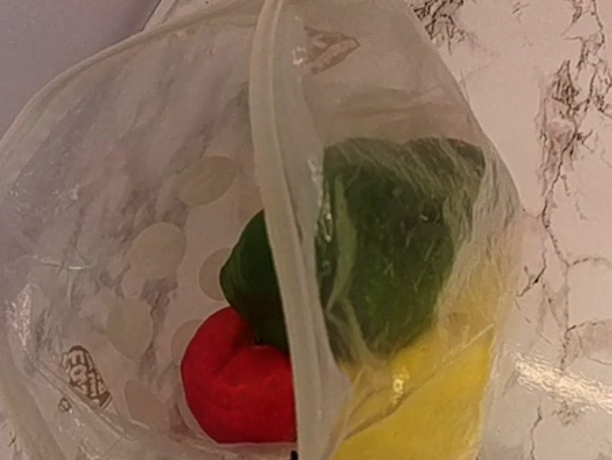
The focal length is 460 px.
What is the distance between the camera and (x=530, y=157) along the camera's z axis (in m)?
0.291

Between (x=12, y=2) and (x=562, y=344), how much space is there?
607 millimetres

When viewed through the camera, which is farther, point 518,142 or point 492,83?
point 492,83

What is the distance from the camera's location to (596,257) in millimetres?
255

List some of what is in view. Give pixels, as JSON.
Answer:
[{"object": "zipper strip", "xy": [278, 245]}]

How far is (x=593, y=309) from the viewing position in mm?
247

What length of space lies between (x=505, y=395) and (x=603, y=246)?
0.375ft

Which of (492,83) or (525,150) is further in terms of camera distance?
(492,83)

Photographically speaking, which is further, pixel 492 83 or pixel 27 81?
pixel 27 81

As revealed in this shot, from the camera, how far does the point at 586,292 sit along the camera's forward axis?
9.91 inches

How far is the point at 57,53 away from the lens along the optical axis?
1.550 feet

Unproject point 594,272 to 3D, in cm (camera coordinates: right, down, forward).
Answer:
(18.4, 2.6, 25.3)

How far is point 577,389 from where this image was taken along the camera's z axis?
0.237 m

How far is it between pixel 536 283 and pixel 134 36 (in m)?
0.552

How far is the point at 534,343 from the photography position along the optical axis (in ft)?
0.845

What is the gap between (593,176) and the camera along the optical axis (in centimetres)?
26.9

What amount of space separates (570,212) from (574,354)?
0.302 feet

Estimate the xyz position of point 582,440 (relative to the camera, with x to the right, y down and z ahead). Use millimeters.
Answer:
(170, 127, 226)
